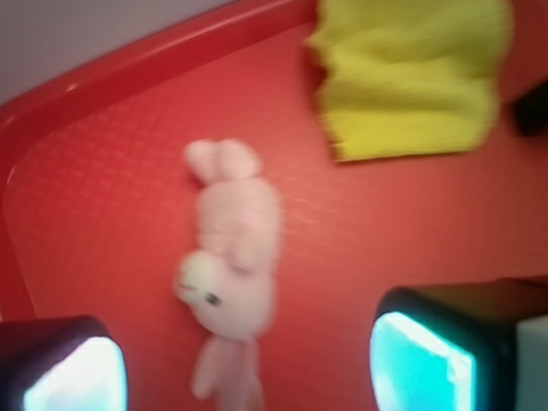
How far from the camera would you say the point at (x=389, y=77) is?
a. 0.11 m
b. 0.16 m
Answer: b.
Camera-to-point at (x=380, y=111) range?
a. 0.89 m
b. 0.17 m
c. 0.51 m
d. 0.29 m
Answer: b.
Any idea how far the point at (x=78, y=96) is from the point at (x=380, y=111)?
a. 0.55 m
b. 0.36 m
c. 0.23 m
d. 0.15 m
Answer: d.
Could you tell me how far apart the point at (x=389, y=77) and the point at (x=303, y=7) really are?
a. 0.04 m
b. 0.06 m
c. 0.02 m
Answer: b.
Ranking the point at (x=303, y=7) and the point at (x=17, y=298) by distance from the camera, which comes out farther?
a. the point at (x=303, y=7)
b. the point at (x=17, y=298)
Answer: a.
Depth to the point at (x=236, y=65), please.
a. 0.18 m
b. 0.09 m
Answer: a.
What's the straight distance from the point at (x=369, y=56) over to the point at (x=236, y=65)?
a. 0.07 m
b. 0.26 m
c. 0.04 m
d. 0.13 m
Answer: a.
